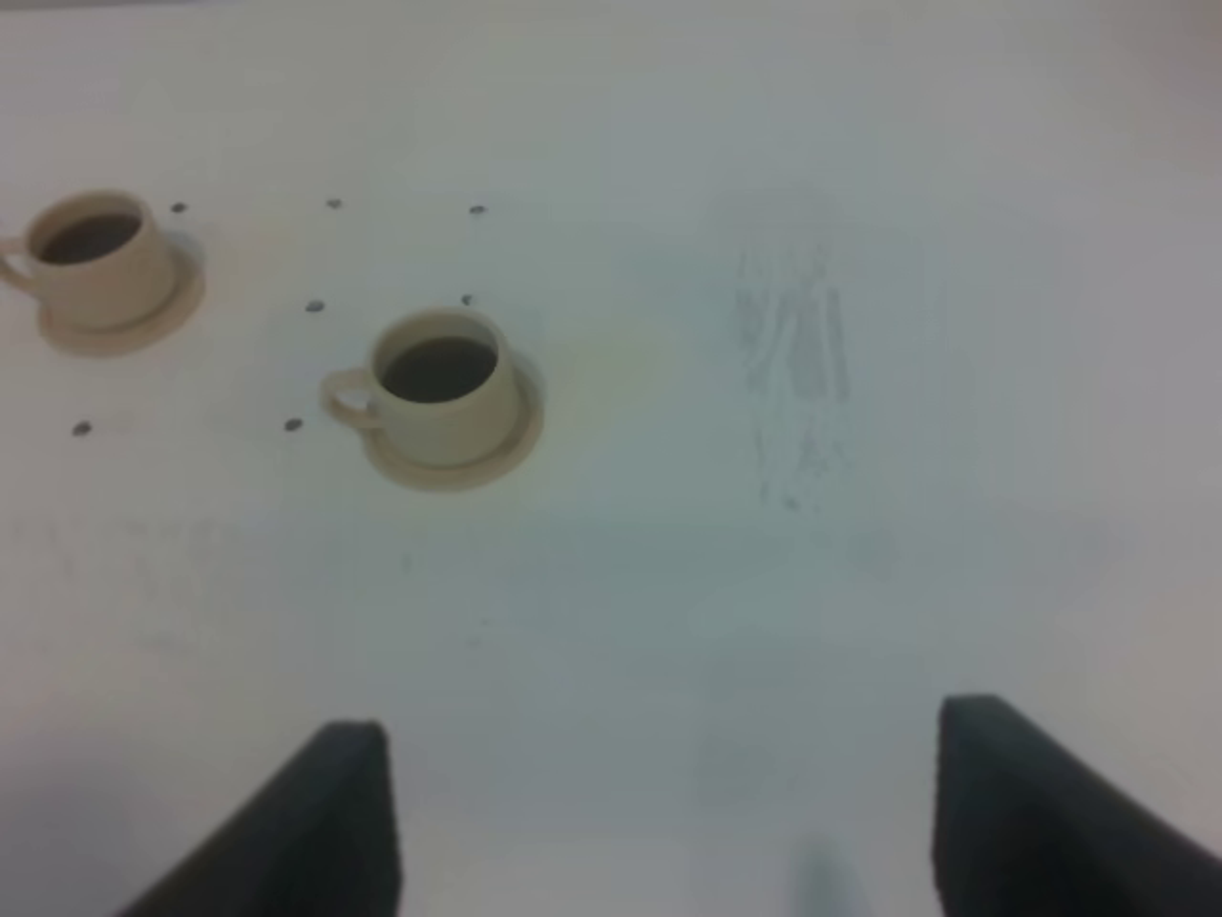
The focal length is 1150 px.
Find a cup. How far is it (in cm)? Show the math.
Position in the image: (96, 249)
Opposite edges: (53, 204), (119, 327)
Apparent size = √((119 - 53)² + (327 - 204)²) = 140 px
Actual size ≈ 6.3 cm
Distance = focal length × actual size / apparent size = 1150 × 6.3 / 140 = 51.8 cm
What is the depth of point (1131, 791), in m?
0.36
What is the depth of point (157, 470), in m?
0.47
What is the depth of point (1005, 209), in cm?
53.9
